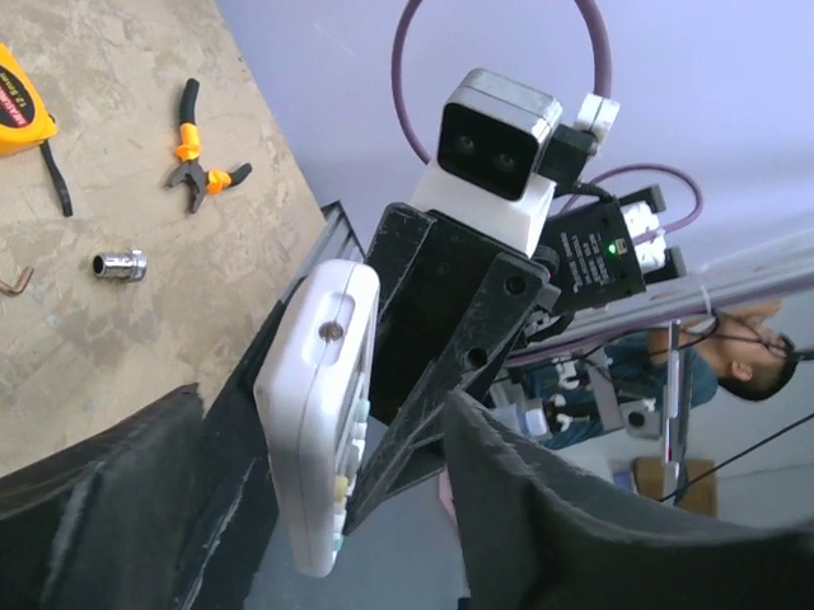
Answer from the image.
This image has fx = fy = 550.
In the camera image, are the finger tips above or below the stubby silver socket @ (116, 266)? Below.
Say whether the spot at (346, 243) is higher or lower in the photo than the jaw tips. Higher.
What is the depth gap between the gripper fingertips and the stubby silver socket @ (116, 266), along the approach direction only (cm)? 17.3
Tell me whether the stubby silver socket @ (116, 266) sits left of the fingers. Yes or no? Yes.
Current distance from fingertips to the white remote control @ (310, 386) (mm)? 41
